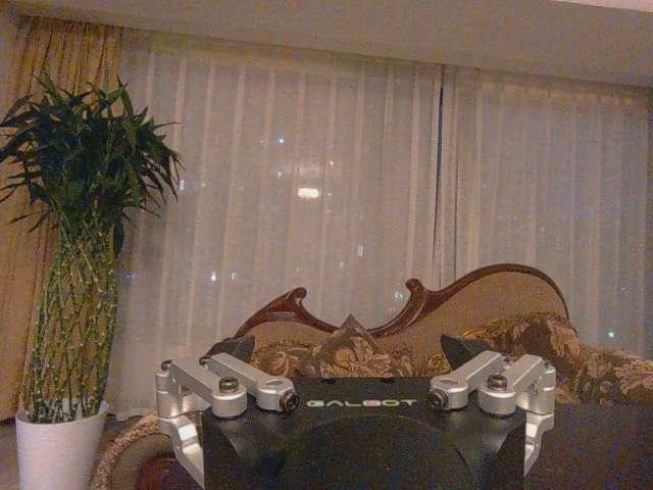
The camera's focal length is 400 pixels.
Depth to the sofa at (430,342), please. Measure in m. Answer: Around 1.91 metres.
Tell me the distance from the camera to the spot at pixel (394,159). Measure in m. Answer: Depth: 2.63 metres.
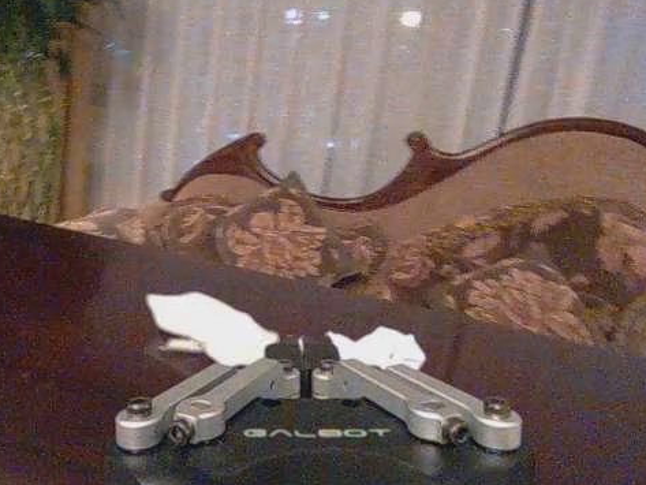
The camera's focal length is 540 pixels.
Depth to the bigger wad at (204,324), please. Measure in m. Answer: Around 0.42 metres.
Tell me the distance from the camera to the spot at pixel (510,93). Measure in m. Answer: Depth: 2.30 metres.
